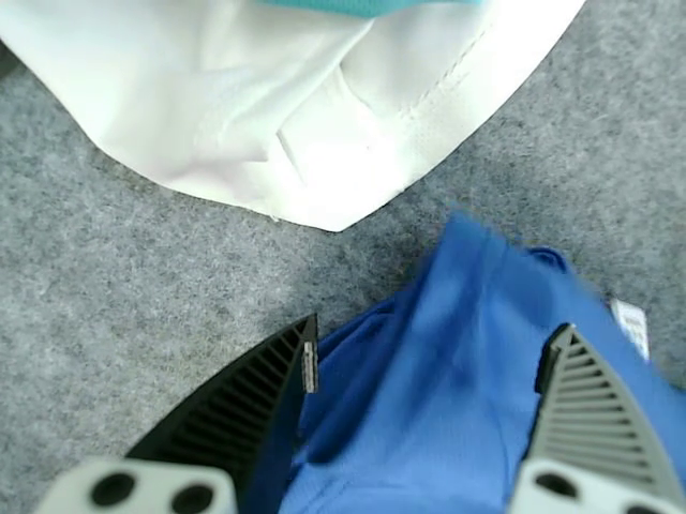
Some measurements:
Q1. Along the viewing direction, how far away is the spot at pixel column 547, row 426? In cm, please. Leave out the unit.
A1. 8.8

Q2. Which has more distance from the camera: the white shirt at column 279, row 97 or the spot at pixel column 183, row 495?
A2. white shirt at column 279, row 97

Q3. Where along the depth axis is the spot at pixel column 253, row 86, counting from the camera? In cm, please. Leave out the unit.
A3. 10.5

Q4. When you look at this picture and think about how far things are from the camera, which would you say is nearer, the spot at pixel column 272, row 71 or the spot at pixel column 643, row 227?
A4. spot at pixel column 272, row 71

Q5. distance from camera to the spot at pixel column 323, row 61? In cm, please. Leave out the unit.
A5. 10.7

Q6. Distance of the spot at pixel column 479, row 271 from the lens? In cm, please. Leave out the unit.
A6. 13.9

